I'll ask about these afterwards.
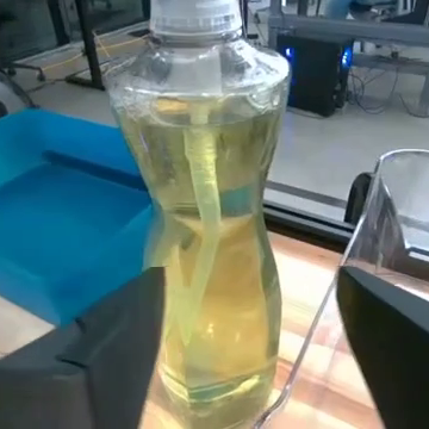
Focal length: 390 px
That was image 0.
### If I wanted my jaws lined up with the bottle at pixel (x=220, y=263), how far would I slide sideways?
The side offset from the fingertips to the bottle at pixel (x=220, y=263) works out to 0.011 m to the left.

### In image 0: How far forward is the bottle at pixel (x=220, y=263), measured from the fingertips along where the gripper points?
The fingertips would draw level with the bottle at pixel (x=220, y=263) after a forward move of 0.033 m.

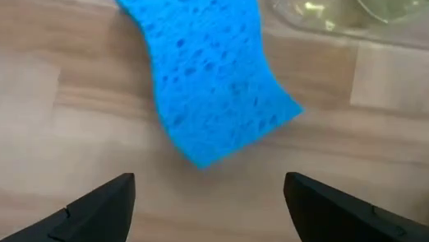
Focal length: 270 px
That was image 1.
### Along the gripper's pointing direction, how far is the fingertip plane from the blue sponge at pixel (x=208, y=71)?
The approach depth from the fingertips to the blue sponge at pixel (x=208, y=71) is about 0.050 m.

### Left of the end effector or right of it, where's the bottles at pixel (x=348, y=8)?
To grasp the bottles at pixel (x=348, y=8), the jaws have to slide right.

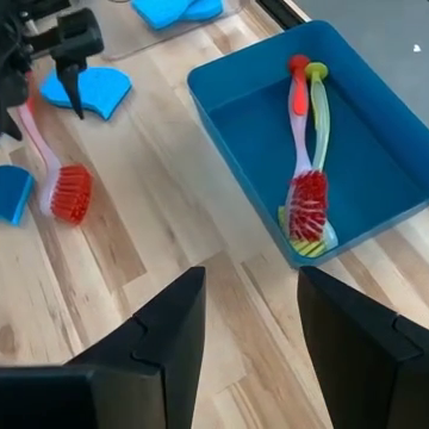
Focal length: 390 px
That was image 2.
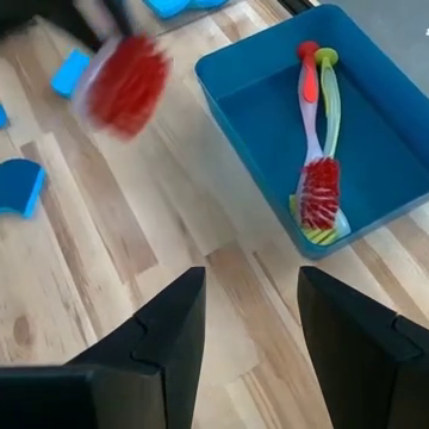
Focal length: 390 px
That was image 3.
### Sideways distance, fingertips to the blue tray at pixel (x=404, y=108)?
The horizontal offset in the image from the tool tip to the blue tray at pixel (x=404, y=108) is 0.185 m to the right.

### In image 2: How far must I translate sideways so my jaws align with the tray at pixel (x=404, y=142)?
The lateral offset of the tray at pixel (x=404, y=142) from the gripper fingertips is 0.186 m to the right.

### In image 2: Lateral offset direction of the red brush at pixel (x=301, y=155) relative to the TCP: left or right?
In the photo, the red brush at pixel (x=301, y=155) is found to the right of the gripper.

